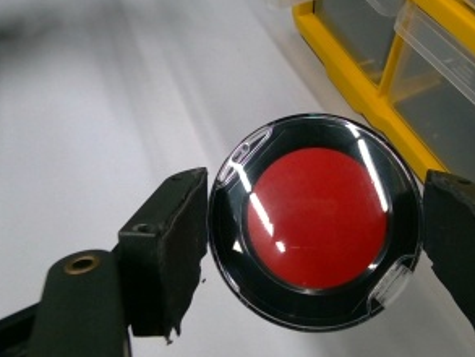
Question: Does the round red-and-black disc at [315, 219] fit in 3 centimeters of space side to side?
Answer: no

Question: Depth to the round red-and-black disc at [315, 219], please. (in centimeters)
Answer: The camera is 8.5 centimeters from the round red-and-black disc at [315, 219].

